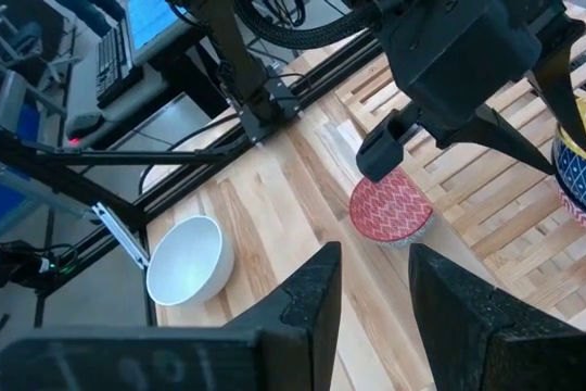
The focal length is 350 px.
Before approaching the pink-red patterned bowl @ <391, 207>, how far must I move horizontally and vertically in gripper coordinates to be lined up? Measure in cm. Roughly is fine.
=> Right by 6 cm / down by 13 cm
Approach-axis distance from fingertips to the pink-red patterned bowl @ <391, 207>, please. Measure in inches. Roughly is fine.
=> 14 in
